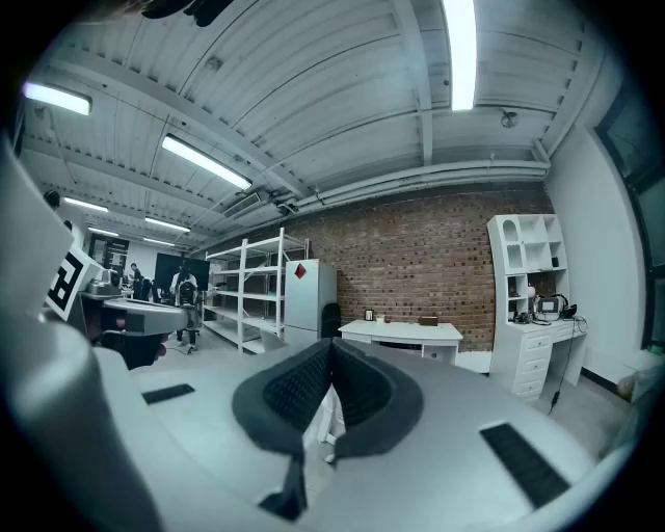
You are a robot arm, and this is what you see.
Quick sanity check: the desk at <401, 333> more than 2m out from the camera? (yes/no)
No.
